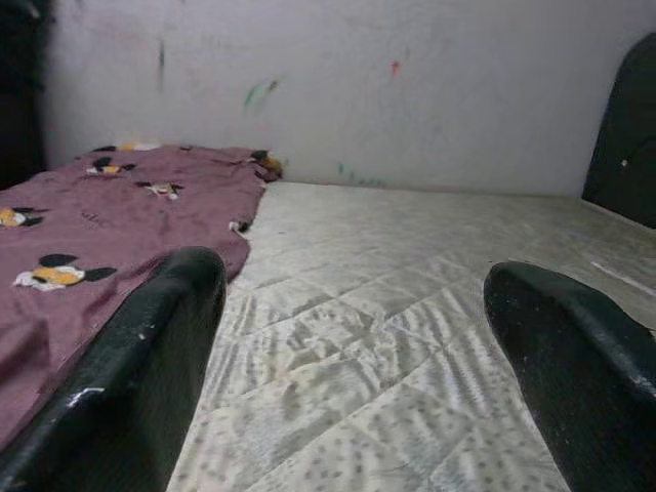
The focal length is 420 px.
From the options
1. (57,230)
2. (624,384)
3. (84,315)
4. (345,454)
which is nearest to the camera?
(624,384)

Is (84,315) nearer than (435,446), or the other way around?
(435,446)

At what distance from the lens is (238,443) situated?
0.39 m

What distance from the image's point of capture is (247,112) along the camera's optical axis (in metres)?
1.31

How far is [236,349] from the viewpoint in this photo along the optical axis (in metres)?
0.52

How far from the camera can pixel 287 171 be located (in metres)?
1.37

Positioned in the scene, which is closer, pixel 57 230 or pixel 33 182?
pixel 57 230

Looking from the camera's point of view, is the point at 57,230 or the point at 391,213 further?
the point at 391,213

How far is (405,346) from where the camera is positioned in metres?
0.55

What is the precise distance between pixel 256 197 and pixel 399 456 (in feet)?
2.77

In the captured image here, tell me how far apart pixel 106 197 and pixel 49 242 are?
25.2cm

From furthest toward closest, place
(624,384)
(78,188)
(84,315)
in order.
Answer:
(78,188)
(84,315)
(624,384)

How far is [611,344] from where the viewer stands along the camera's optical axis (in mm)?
63

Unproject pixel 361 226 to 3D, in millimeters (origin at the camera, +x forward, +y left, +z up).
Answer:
(994, -71, 50)

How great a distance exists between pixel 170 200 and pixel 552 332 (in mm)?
1018

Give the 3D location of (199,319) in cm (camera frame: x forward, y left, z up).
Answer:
(8.5, 2.7, -1.5)

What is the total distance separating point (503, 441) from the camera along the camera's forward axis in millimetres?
409

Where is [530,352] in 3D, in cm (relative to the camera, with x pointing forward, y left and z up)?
(8.4, -4.0, -2.1)

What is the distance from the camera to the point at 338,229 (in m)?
0.97

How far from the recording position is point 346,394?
45.8cm

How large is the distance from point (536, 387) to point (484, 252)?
2.832 feet

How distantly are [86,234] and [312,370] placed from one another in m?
0.56

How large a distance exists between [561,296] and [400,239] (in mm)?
863
